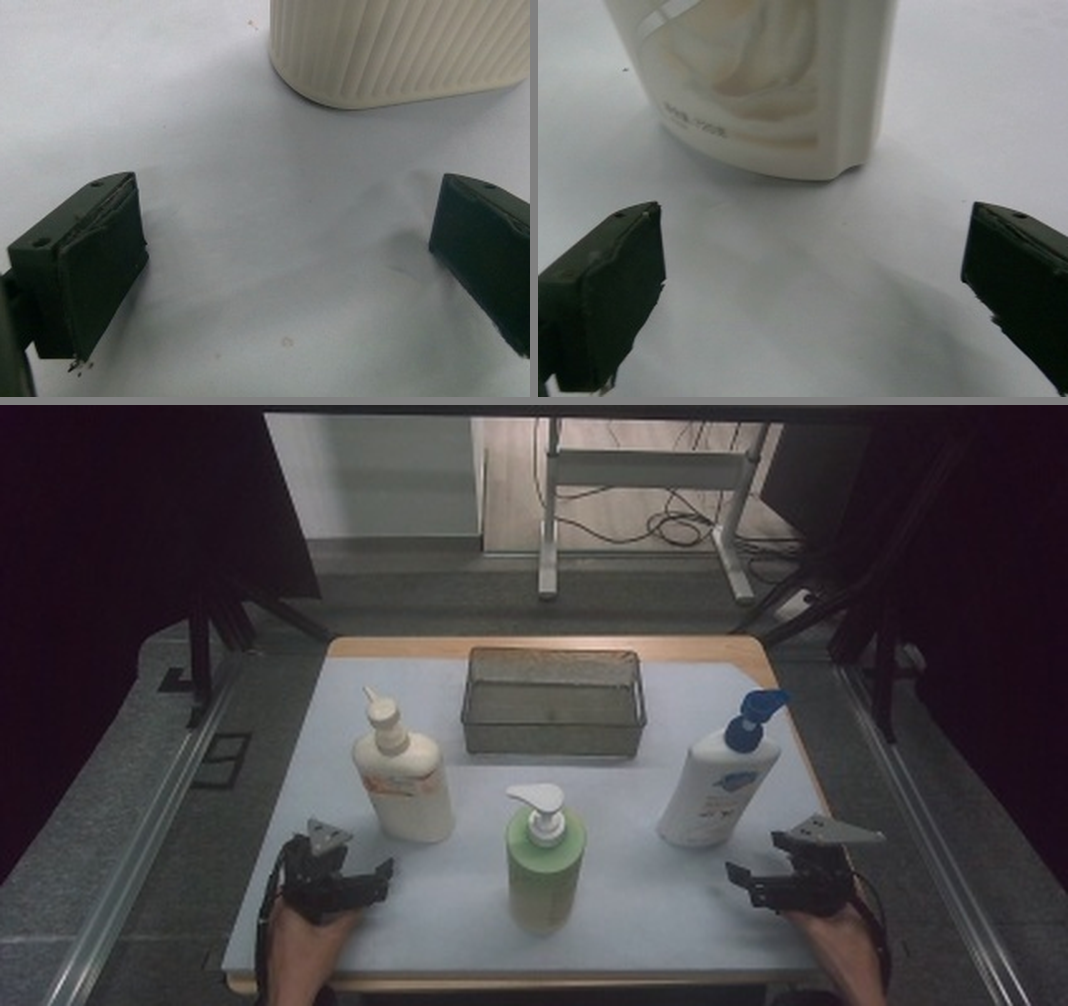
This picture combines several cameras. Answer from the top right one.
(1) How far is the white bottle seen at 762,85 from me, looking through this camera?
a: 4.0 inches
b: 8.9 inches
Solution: a: 4.0 inches
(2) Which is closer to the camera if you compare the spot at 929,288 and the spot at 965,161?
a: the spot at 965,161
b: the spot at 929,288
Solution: b: the spot at 929,288
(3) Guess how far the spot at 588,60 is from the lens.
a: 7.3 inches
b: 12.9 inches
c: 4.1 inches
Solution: a: 7.3 inches
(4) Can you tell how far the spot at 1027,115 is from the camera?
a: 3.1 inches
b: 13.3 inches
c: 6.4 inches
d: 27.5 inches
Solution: c: 6.4 inches
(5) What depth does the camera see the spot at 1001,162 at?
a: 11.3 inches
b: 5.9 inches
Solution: b: 5.9 inches
